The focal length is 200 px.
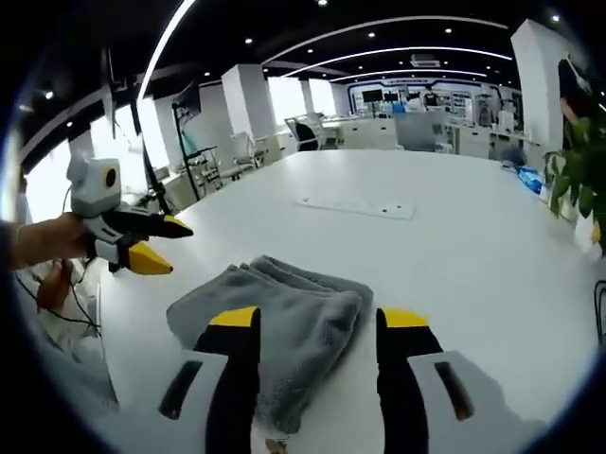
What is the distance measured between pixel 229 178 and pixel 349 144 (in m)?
2.00

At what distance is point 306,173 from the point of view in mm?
723

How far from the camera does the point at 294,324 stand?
0.17 meters

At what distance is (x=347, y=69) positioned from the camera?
211.56 inches

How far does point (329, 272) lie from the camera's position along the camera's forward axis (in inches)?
10.97

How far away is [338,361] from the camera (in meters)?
0.16

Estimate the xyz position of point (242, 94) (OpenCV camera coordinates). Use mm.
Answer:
(-1534, -2772, 3549)

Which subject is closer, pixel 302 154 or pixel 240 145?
pixel 302 154

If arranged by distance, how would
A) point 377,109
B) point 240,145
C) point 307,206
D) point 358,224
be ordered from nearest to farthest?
point 358,224 < point 307,206 < point 240,145 < point 377,109

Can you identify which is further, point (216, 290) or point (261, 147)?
point (261, 147)

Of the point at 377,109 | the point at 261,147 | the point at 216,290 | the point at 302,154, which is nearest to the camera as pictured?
the point at 216,290

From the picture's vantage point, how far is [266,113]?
4165 millimetres

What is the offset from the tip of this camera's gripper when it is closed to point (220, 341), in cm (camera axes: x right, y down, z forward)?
(-5.2, -0.2, -5.8)

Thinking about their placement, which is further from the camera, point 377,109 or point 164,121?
point 377,109

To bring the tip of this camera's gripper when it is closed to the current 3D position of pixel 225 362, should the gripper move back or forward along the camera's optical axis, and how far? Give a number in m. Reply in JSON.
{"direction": "back", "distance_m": 0.071}

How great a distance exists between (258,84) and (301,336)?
5.10 m

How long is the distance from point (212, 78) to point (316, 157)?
504.5cm

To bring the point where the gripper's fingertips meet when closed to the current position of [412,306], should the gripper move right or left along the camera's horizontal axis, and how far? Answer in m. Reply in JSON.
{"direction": "right", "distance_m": 0.104}

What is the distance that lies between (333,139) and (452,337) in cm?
305.6

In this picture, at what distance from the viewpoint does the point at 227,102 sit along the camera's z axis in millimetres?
3878

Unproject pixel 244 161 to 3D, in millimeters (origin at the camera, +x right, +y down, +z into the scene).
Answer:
(-1140, -998, 3111)

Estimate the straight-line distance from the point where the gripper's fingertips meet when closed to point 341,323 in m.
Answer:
0.05

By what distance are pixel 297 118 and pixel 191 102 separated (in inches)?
60.27

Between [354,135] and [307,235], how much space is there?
2588mm

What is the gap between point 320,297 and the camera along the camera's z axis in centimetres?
19.4

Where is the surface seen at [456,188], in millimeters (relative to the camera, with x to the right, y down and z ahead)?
(377, -85, 426)

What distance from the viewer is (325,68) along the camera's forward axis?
5.25 m
